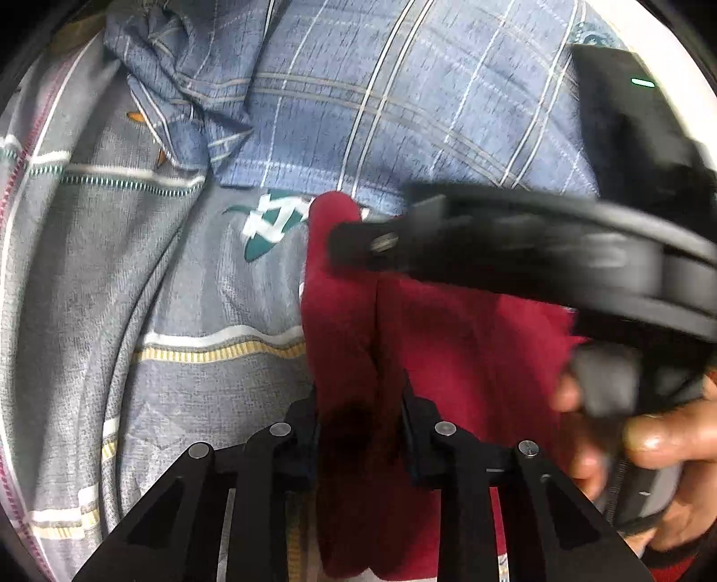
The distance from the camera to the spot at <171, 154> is 155 millimetres.
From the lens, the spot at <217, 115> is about 169 millimetres away.
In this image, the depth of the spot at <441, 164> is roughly 218 millimetres.
